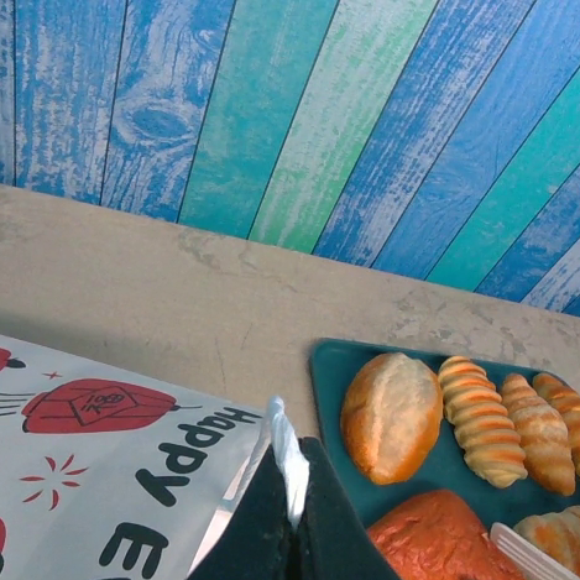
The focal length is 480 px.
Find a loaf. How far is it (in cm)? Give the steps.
Pixel: (392, 411)
Edges: (358, 467), (424, 364)
Apparent size = √((424 - 358)² + (467 - 364)²) = 122 px
Physical size ≈ 12.2 cm
Depth = focal length × physical size / apparent size = 480 × 12.2 / 122 = 48.0 cm
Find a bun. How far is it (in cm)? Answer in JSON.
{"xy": [433, 541], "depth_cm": 37.7}
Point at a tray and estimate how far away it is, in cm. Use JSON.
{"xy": [336, 359], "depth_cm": 53.2}
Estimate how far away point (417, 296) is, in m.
0.678
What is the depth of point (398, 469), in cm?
42.7
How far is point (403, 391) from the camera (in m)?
0.449
